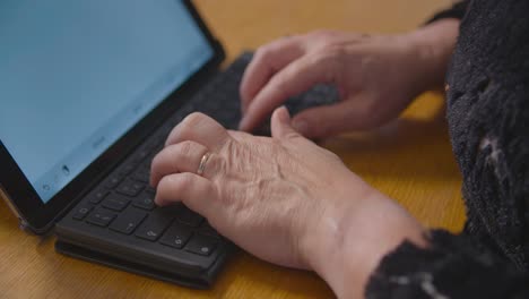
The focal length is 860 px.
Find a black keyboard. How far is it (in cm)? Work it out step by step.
Location: (170, 225)
Edge pixels: (106, 262), (321, 85)
Span in the image = sqrt((321 - 106)^2 + (262 - 85)^2) = 278 px
True span ≈ 21.0 cm
Depth = focal length * true span / span in the image = 860 * 21.0 / 278 = 65.0 cm
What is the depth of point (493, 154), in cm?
57.8
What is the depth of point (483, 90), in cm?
59.7
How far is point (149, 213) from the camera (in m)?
0.660
